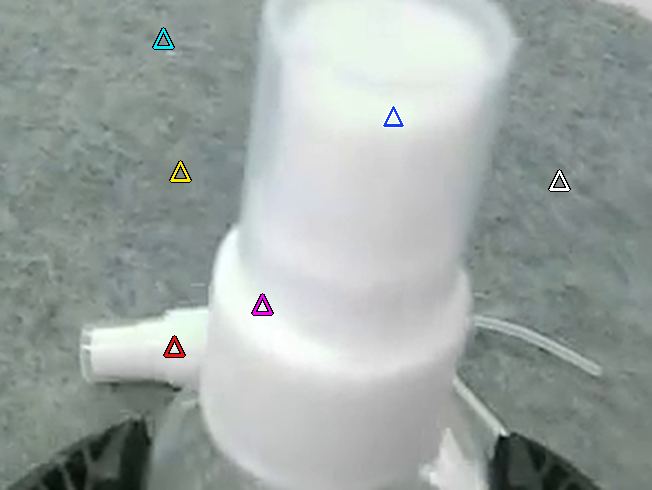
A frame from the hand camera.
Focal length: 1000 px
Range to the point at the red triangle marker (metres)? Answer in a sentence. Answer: In camera coordinates, the point at the red triangle marker has a depth of 0.281 m.
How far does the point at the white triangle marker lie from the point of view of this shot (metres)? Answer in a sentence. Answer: The distance from the camera to the point at the white triangle marker is 0.337 m.
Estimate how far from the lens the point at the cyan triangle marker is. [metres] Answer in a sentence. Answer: In this image, the depth of the point at the cyan triangle marker is roughly 0.368 m.
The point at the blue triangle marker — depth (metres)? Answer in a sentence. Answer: The distance between the camera and the point at the blue triangle marker comes out to 0.088 m.
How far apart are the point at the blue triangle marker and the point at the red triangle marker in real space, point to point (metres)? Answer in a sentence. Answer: Measured point to point, the point at the blue triangle marker and the point at the red triangle marker are 0.203 m apart.
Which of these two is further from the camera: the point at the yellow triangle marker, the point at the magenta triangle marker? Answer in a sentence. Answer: Of the point at the yellow triangle marker and the point at the magenta triangle marker, the camera is farther from the point at the yellow triangle marker.
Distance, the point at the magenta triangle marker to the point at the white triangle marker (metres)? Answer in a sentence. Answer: In the real scene, the point at the magenta triangle marker and the point at the white triangle marker are separated by 0.248 m, point to point.
